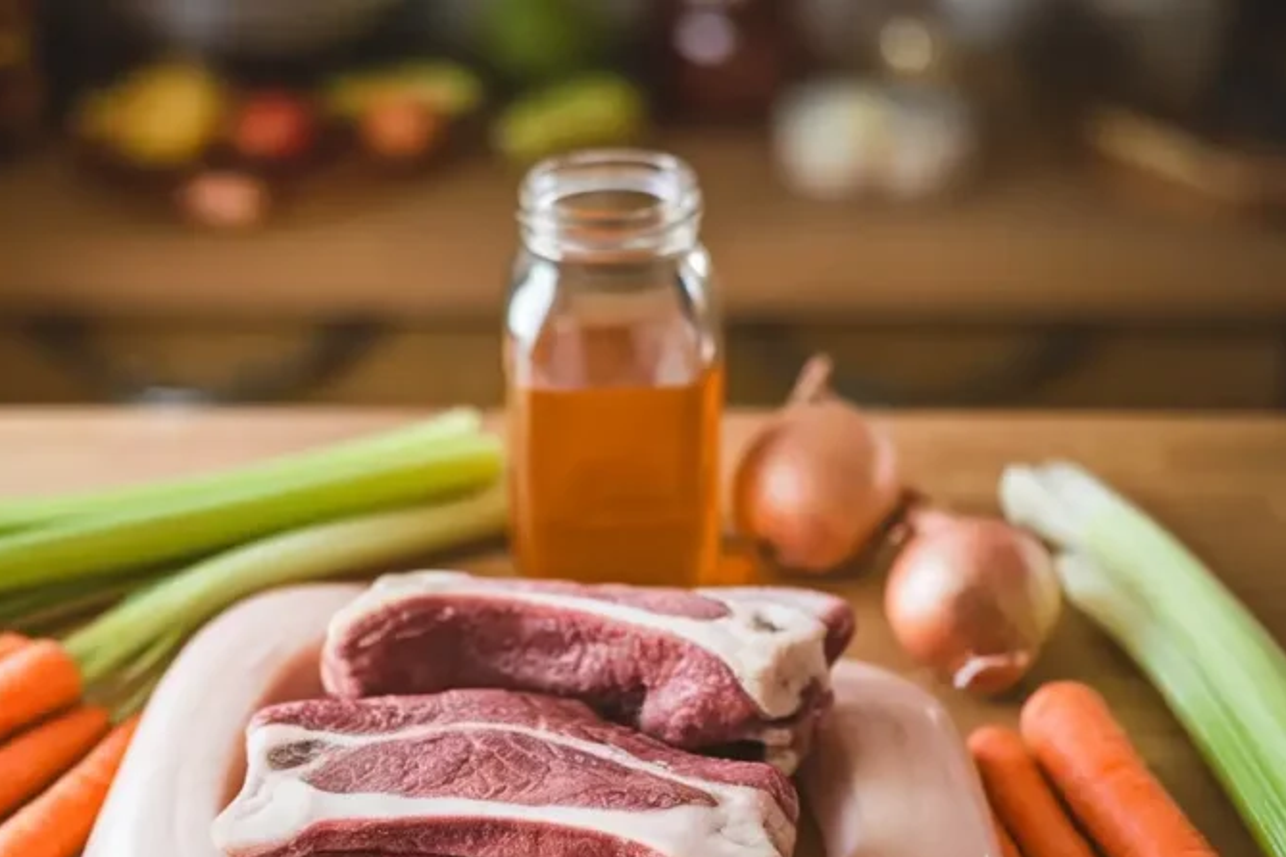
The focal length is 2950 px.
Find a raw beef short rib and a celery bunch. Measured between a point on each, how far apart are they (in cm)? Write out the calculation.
Raw beef short rib: at (504, 813), depth ≈ 82.2 cm
Celery bunch: at (95, 529), depth ≈ 100.6 cm
Difference in the image plane ≈ 16.6 cm
Depth difference = 100.6 - 82.2 = 18.4 cm
Straight-line distance = √(difference in the image plane² + depth difference²) = √(16.6² + 18.4²) = 24.8 cm
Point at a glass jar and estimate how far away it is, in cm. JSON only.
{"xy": [616, 375], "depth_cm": 96.6}
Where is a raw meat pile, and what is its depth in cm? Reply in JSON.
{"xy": [546, 840], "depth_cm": 81.8}
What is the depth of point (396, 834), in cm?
82.3
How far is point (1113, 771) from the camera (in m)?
0.891
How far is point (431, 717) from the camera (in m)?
0.863
